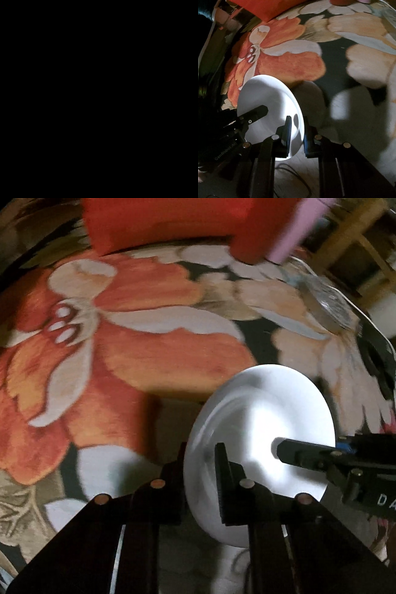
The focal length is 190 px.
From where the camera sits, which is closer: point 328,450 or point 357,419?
point 328,450

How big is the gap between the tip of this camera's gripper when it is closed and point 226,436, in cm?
1.9

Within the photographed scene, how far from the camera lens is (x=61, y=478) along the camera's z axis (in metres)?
0.12

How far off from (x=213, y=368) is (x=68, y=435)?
0.15 m

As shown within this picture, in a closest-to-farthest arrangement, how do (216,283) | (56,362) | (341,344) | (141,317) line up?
1. (56,362)
2. (141,317)
3. (216,283)
4. (341,344)

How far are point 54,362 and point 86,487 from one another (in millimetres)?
120

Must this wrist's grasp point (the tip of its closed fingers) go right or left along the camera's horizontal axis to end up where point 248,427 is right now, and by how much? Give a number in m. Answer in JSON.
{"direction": "right", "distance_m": 0.033}

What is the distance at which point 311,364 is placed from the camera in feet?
0.76

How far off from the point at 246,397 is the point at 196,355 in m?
0.08

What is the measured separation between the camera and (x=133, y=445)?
0.473 ft

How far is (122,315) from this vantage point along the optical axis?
17.4 centimetres

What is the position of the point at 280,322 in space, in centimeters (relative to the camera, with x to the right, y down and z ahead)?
(11.7, -10.7, 23.8)

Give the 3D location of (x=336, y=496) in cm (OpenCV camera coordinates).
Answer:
(19.4, 14.2, 18.4)

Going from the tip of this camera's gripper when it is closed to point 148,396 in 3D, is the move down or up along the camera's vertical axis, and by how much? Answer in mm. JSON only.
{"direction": "up", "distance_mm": 38}

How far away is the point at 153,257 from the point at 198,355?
0.586 ft

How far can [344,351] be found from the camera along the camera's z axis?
28.2 cm

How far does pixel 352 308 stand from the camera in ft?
1.29

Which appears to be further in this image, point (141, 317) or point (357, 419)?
point (357, 419)

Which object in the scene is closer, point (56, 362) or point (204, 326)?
point (56, 362)

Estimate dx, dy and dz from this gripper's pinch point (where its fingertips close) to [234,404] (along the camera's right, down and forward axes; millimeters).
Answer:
(20, -32, 2)

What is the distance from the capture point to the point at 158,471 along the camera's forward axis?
0.470 feet

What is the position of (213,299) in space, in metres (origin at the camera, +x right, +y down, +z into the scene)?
(0.018, -0.121, 0.214)

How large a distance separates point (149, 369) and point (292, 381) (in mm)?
120

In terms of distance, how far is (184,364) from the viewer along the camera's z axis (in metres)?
0.18

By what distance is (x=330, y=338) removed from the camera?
275 millimetres

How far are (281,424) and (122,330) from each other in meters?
0.17

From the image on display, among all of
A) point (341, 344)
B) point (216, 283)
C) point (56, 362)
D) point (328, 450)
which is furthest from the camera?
point (341, 344)
